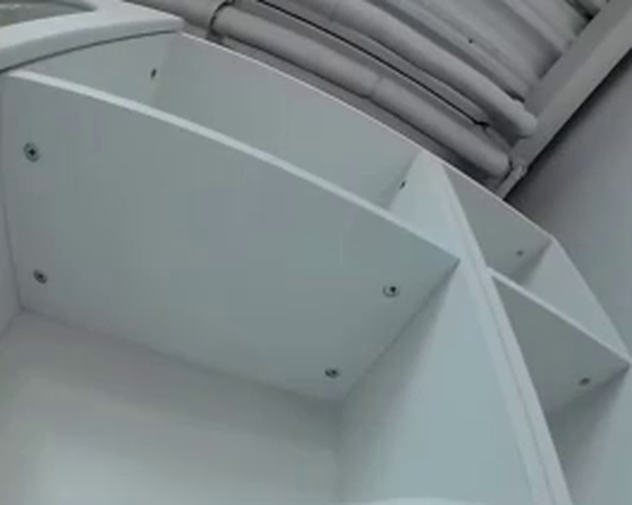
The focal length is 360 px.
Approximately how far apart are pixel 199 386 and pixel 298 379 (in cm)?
10.6

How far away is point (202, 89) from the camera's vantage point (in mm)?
544

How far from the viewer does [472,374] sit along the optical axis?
0.686ft

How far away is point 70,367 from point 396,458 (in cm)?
32.6

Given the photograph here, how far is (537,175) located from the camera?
1.28 metres

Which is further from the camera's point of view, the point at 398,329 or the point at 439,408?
the point at 398,329

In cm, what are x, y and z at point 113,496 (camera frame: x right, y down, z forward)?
(-18.7, 19.0, 25.4)

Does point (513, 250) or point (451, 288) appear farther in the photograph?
point (513, 250)

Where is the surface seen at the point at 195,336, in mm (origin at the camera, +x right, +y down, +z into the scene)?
(-125, 80, 367)

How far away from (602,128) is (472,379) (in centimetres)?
132.5

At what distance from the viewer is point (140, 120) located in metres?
0.26

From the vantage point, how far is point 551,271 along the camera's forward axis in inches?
21.50

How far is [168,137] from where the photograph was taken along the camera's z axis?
268 mm

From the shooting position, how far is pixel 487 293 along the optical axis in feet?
0.87

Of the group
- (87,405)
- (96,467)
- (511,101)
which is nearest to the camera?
(96,467)

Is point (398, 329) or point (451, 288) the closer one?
point (451, 288)

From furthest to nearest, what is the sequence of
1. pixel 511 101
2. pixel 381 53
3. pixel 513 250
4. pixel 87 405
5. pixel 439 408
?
pixel 381 53
pixel 511 101
pixel 513 250
pixel 87 405
pixel 439 408

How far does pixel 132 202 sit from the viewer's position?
0.30 meters

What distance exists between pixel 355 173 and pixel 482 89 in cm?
69.9

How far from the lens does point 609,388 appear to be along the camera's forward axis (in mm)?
335

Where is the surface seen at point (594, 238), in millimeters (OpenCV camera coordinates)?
(784, -95, 880)

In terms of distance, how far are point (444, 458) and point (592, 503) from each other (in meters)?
0.29

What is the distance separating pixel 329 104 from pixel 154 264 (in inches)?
13.58
